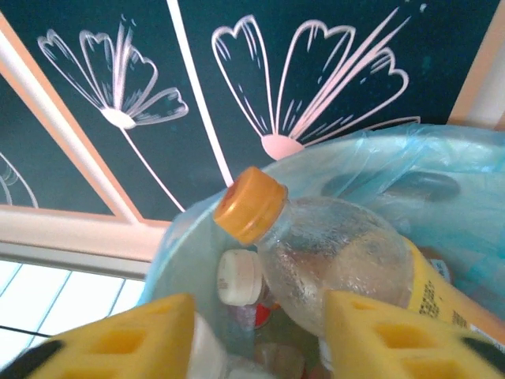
Operator: Pushing the bottle at (319, 244) over toward the white cap at (239, 272): right or left, camera view?
Robot: left
Operator: If you extend the line from the white cap at (239, 272) through the bottle at (319, 244) beyond the bottle at (319, 244), does it keep heading left or right horizontally?
Robot: right
